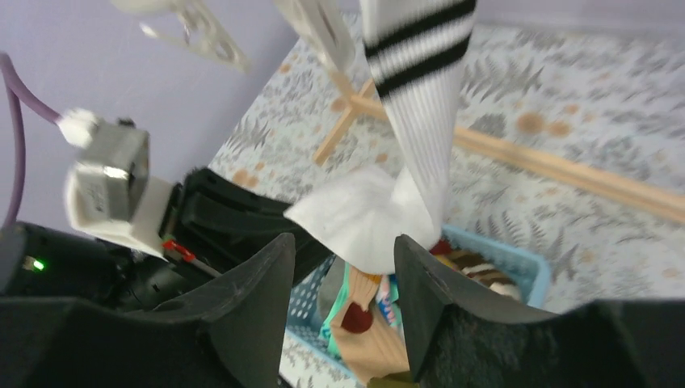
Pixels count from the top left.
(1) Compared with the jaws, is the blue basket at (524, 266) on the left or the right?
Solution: right
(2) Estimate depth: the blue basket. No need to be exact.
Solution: 0.40 meters
